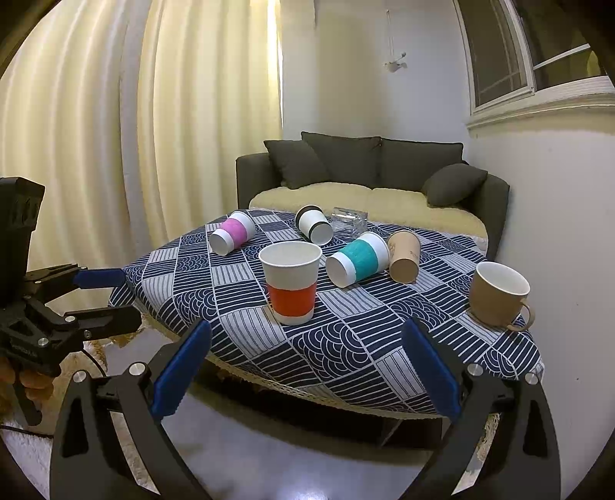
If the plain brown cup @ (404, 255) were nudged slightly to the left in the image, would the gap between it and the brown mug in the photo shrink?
no
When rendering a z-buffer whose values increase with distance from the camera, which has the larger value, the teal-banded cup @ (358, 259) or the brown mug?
the teal-banded cup
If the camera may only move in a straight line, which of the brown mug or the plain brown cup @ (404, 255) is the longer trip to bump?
the plain brown cup
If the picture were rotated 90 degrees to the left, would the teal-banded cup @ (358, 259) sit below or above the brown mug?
below
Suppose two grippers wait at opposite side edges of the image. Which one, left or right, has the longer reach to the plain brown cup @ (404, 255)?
left
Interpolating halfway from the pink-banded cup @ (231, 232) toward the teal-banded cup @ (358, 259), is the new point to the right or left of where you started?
right
